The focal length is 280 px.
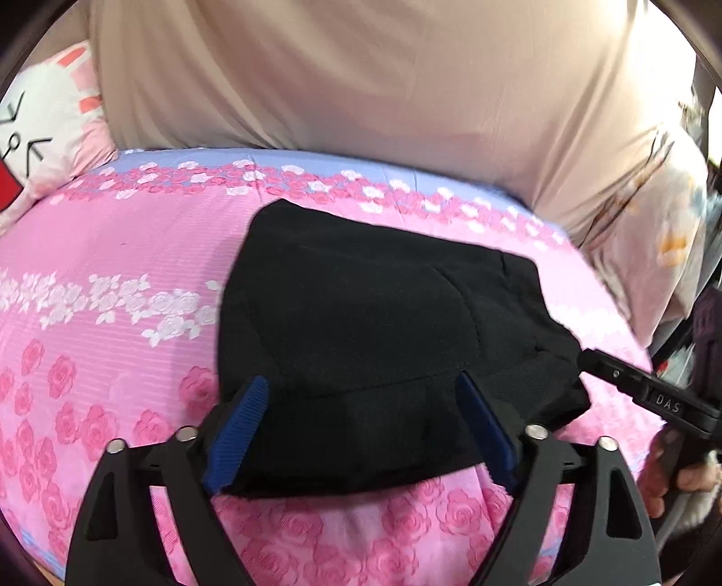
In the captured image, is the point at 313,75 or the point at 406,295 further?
the point at 313,75

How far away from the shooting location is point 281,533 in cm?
11.6

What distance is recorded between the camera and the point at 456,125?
1.413 feet

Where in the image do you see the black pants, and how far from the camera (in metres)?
[361, 325], 0.171 metres

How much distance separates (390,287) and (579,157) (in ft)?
2.19

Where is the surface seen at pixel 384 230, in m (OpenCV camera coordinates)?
(0.023, -0.067, 0.255)

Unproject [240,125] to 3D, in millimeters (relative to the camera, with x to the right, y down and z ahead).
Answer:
(-234, -344, 425)

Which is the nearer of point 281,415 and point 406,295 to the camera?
point 281,415

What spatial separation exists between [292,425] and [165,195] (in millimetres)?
378

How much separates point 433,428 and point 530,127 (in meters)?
0.62

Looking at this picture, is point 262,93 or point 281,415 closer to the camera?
point 281,415

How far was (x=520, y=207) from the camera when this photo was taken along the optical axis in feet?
2.04

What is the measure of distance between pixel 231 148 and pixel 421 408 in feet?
1.89

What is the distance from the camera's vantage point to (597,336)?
0.34 m

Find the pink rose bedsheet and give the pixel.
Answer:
(113, 271)

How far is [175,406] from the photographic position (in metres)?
0.15

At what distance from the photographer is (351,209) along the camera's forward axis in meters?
0.39

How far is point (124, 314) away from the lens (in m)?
0.18

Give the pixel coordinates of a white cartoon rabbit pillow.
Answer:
[50, 122]

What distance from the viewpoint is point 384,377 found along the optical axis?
0.15 meters
